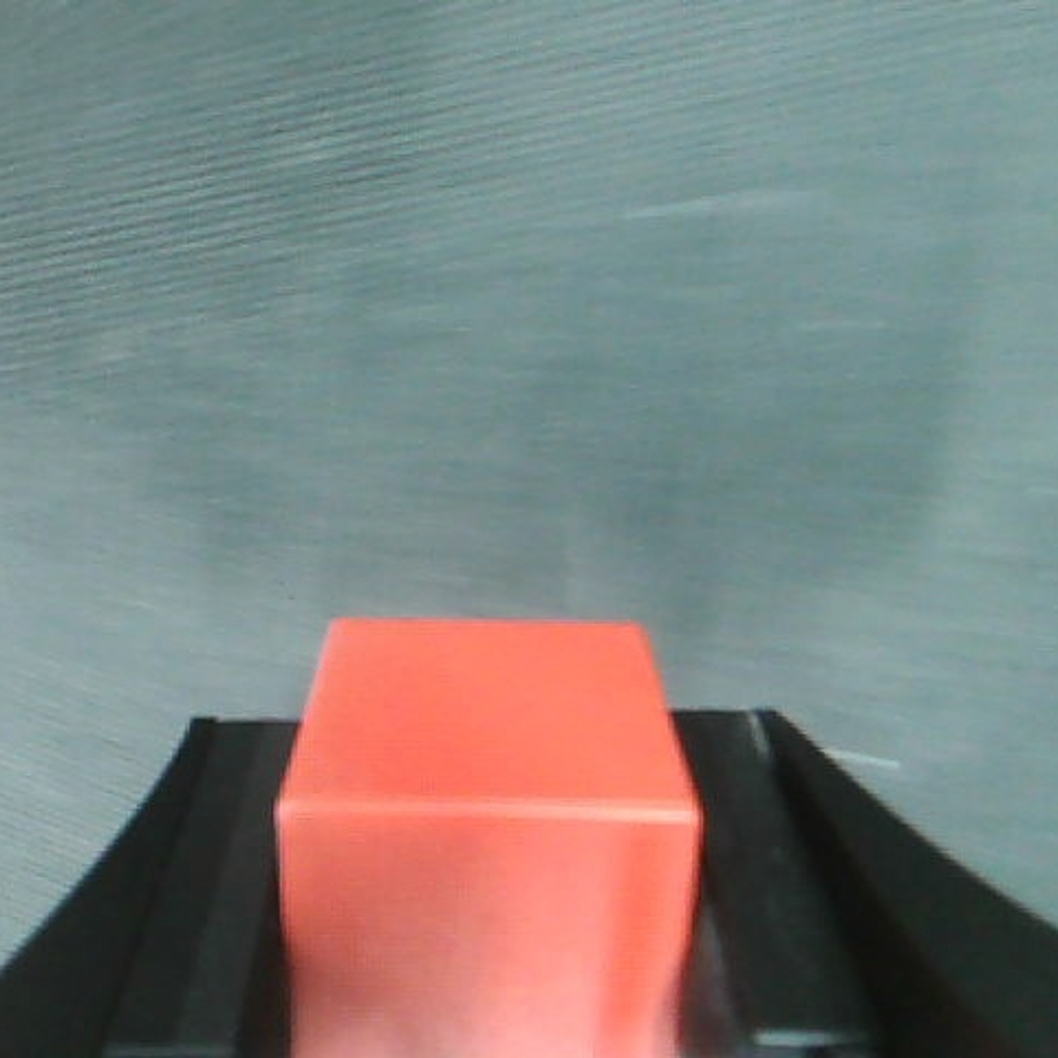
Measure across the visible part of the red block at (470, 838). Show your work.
Real size: about 3.3 cm
Endpoints: (278, 838), (699, 838)
Size in pixels = 699 - 278 = 421 px
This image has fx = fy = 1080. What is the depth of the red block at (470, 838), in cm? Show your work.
Depth = focal length * real size / size in pixels = 1080 * 3.3 / 421 = 8.5 cm
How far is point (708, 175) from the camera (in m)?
0.14
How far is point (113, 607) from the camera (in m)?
0.15
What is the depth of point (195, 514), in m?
0.15
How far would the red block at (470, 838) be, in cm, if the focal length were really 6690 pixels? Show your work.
Depth = focal length * real size / size in pixels = 6690 * 3.3 / 421 = 52.4 cm
